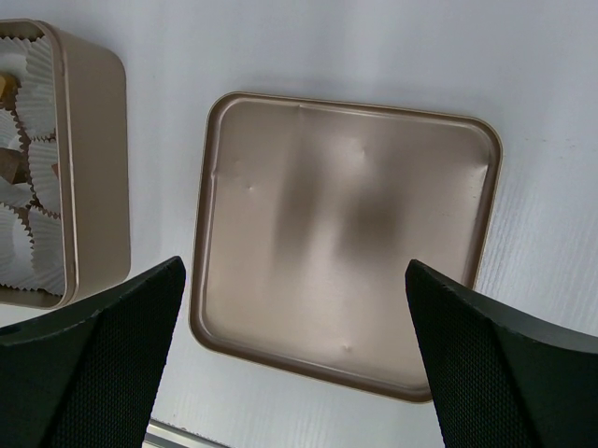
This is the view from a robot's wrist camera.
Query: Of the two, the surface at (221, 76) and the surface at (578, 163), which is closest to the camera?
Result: The surface at (578, 163).
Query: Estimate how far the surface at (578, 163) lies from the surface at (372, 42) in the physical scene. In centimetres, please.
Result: 14.0 centimetres.
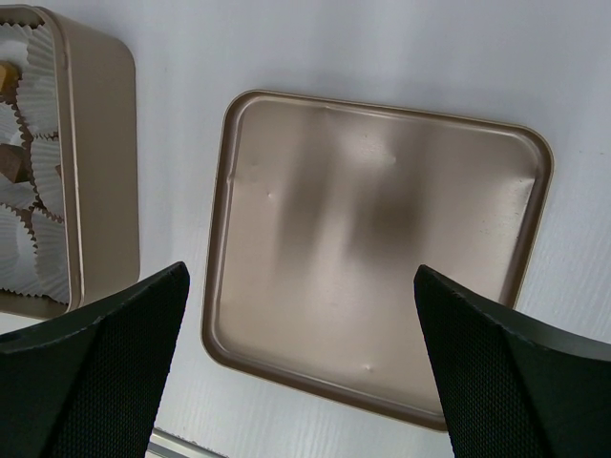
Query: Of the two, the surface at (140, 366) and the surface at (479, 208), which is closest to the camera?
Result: The surface at (140, 366).
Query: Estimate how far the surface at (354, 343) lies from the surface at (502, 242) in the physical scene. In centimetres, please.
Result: 10.8 centimetres.
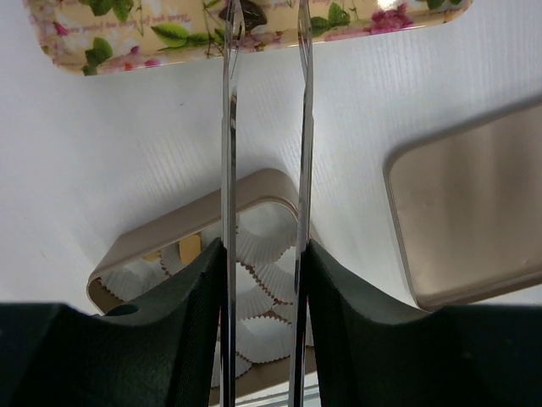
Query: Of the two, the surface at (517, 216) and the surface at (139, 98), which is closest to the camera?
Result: The surface at (139, 98).
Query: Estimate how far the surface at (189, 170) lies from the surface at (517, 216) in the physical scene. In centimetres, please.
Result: 30.1 centimetres.
